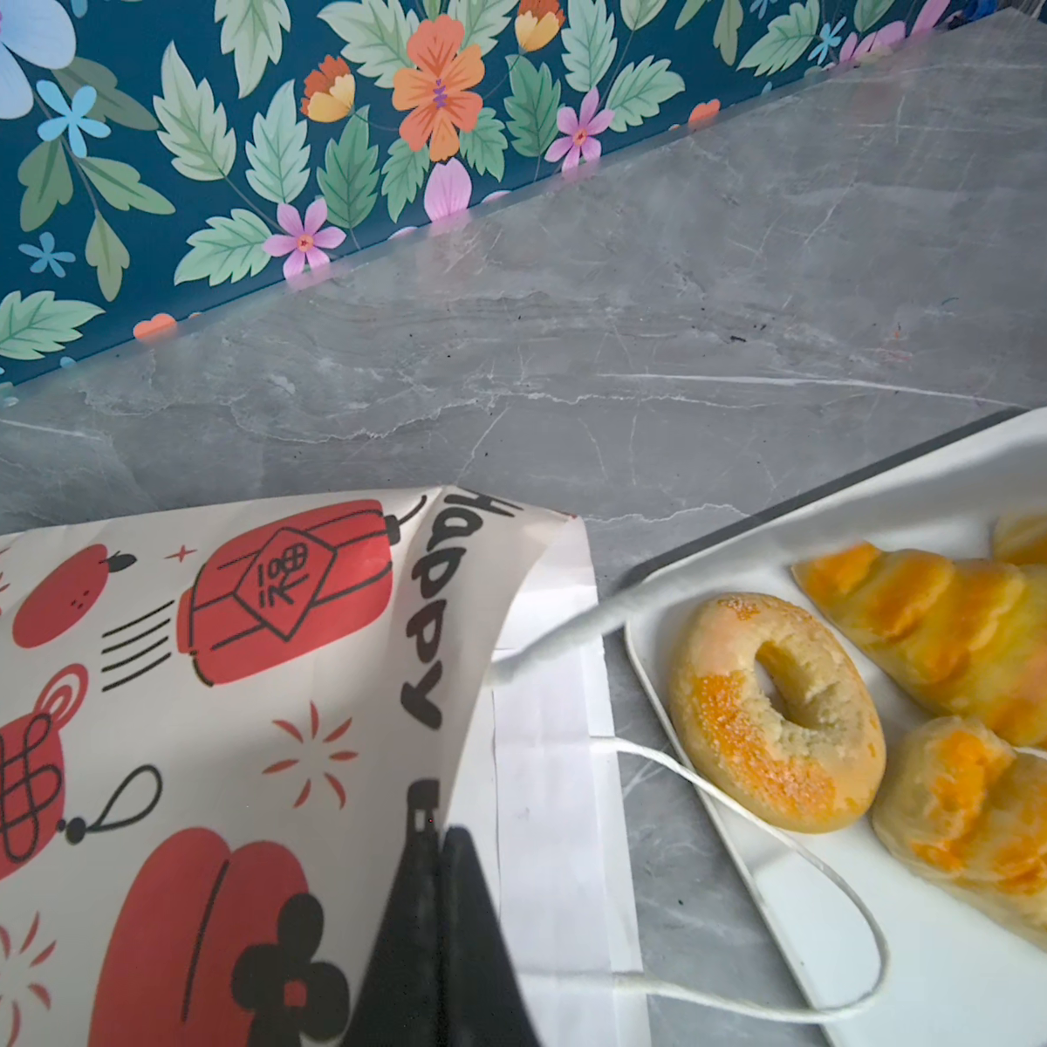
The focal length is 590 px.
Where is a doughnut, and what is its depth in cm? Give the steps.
Pixel: (794, 754)
Edge pixels: (721, 788), (835, 640)
Size in the image = √((835 - 721)² + (788 - 640)²) = 187 px
Real size ≈ 8.1 cm
Depth = focal length · real size / size in the image = 590 · 8.1 / 187 = 25.6 cm
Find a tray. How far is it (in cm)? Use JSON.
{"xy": [975, 990], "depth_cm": 22.8}
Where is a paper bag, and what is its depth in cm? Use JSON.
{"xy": [131, 735], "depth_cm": 14.8}
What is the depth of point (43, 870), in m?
0.138
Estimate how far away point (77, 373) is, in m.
0.424
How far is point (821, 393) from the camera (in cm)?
36.3
